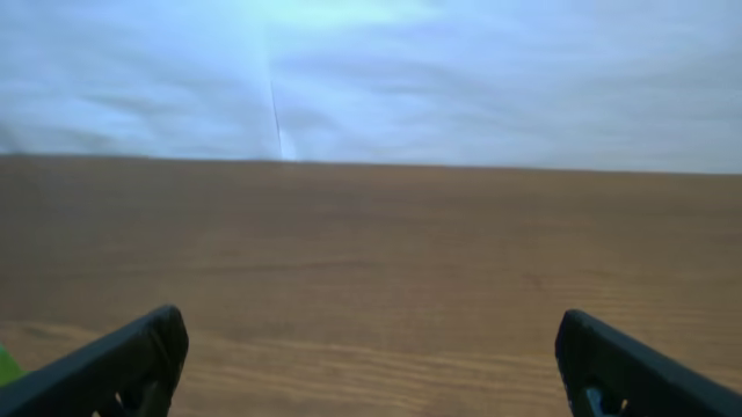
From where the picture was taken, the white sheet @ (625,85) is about 0.565m away.
